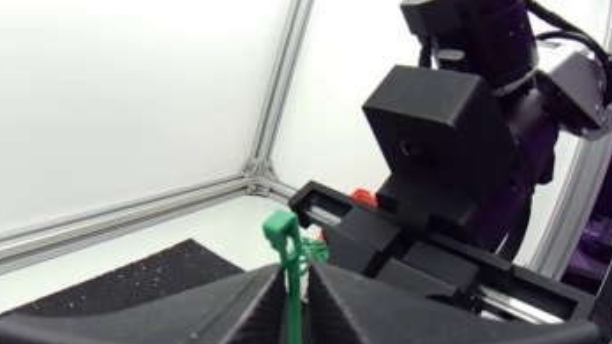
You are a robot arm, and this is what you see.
- camera-to-spot at x=224, y=126 distance: 85 cm
- camera range to the spot at x=36, y=115: 43 cm
- camera-nearest of the spot at x=131, y=154 and the spot at x=401, y=27: The spot at x=131, y=154
- the spot at x=251, y=163 distance to camera: 98 cm
- lens-to-spot at x=161, y=231 distance: 66 cm
